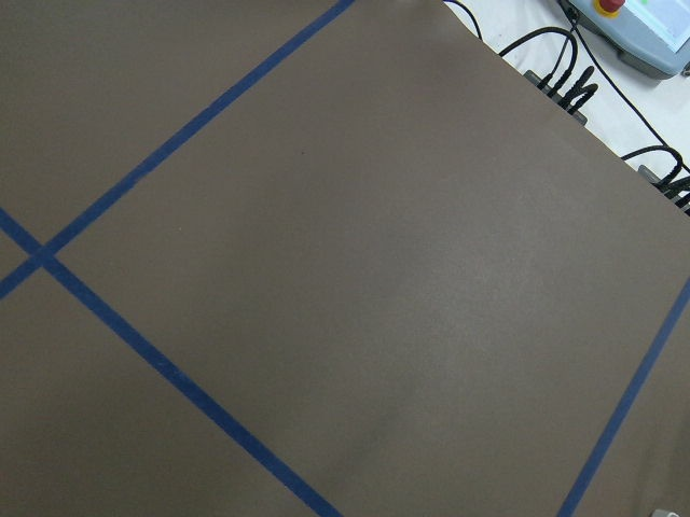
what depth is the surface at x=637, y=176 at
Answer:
Approximately 0.464 m.
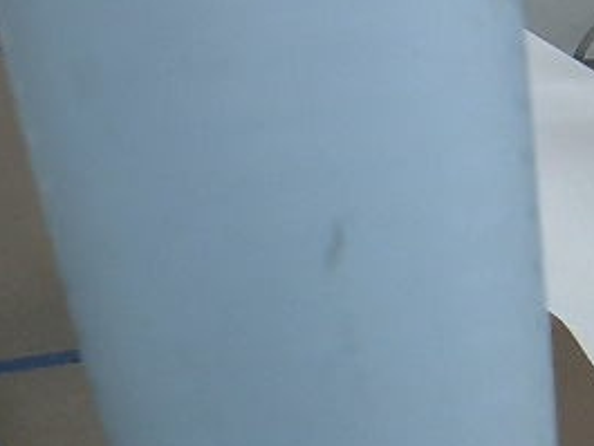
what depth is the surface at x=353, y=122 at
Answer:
Approximately 0.145 m.
